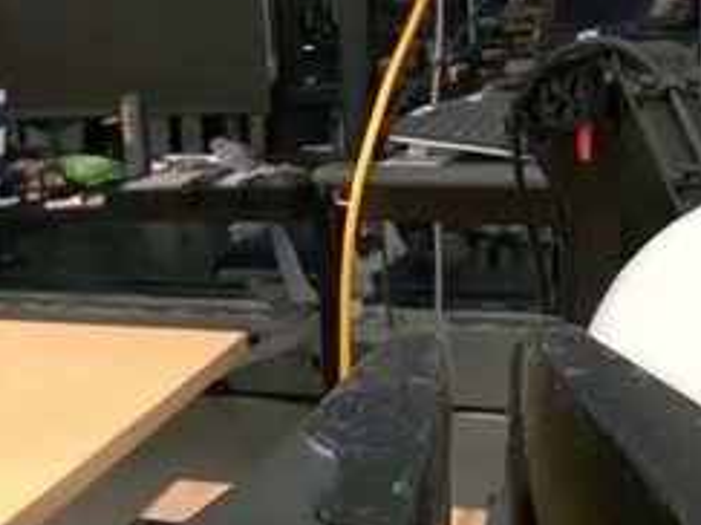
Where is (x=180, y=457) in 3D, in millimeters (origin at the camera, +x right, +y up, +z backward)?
(-449, -515, -2551)

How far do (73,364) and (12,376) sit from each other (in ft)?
0.213

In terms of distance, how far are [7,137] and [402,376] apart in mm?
2366

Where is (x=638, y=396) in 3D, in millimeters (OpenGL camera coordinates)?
(25, -12, -81)

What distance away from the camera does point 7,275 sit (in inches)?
143.84

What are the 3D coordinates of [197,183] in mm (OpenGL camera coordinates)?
(-332, 177, -2061)

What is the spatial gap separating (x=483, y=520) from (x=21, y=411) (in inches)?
18.51

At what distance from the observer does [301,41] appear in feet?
10.726

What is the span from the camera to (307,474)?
68mm

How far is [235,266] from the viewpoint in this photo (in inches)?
124.16

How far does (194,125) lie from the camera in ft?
11.012

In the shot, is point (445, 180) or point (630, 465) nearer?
point (630, 465)

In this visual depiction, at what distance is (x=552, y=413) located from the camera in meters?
0.090

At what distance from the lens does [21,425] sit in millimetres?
921

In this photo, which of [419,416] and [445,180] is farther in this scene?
[445,180]

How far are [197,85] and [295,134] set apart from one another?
0.391 metres

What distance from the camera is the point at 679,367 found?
0.110 meters

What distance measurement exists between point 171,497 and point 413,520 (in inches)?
34.84

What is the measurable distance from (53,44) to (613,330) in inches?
139.88

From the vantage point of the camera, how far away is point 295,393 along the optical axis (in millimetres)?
2853
